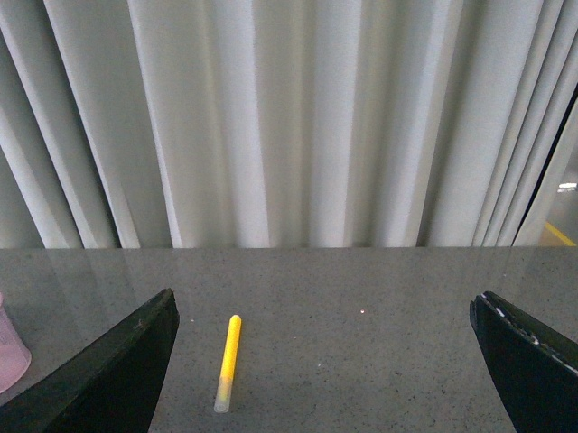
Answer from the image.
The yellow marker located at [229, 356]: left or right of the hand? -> The side of the gripper that the yellow marker located at [229, 356] is on is the left.
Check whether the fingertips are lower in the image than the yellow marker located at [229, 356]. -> No.
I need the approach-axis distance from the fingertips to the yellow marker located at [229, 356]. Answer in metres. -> Along the tool axis, the yellow marker located at [229, 356] sits beyond the tool tip by 0.221 metres.
